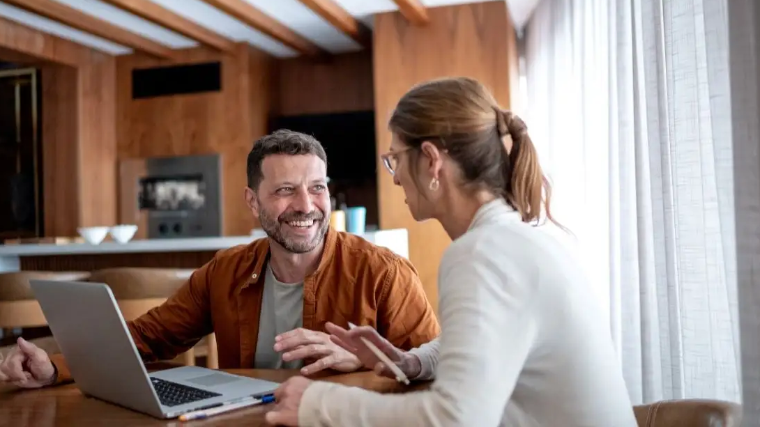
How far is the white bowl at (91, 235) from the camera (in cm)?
432.4
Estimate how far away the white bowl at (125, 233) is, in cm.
434.2
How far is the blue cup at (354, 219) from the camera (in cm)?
402.7
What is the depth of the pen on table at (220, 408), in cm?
123.6
